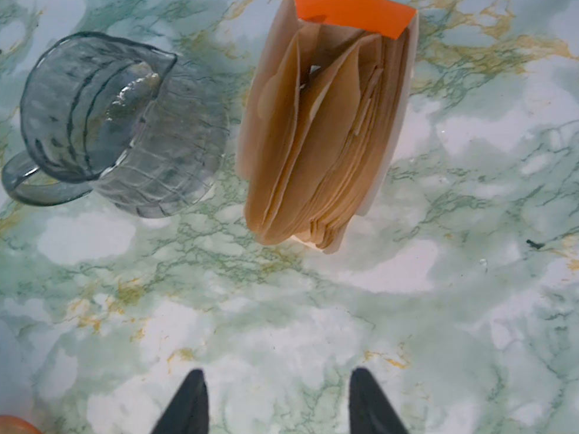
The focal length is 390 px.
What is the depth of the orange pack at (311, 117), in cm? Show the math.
Actual size ≈ 6.8 cm
Edges: (246, 103), (398, 137)
Apparent size = sqrt((398 - 246)^2 + (137 - 103)^2) = 156 px
Depth = focal length * actual size / apparent size = 390 * 6.8 / 156 = 17.0 cm
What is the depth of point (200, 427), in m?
0.084
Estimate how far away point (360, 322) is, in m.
0.256
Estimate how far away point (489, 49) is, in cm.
25.7
